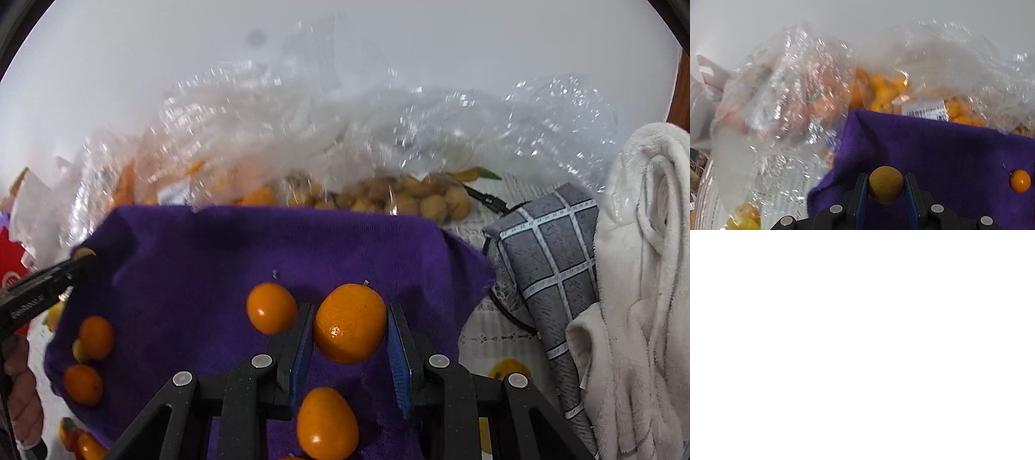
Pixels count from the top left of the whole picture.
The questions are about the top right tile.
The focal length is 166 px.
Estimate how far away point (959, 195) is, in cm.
16.3
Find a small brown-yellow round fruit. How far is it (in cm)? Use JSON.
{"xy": [886, 184], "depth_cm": 10.8}
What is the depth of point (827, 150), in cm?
14.5
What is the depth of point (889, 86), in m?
0.193
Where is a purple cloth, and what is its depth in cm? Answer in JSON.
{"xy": [942, 153], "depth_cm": 18.9}
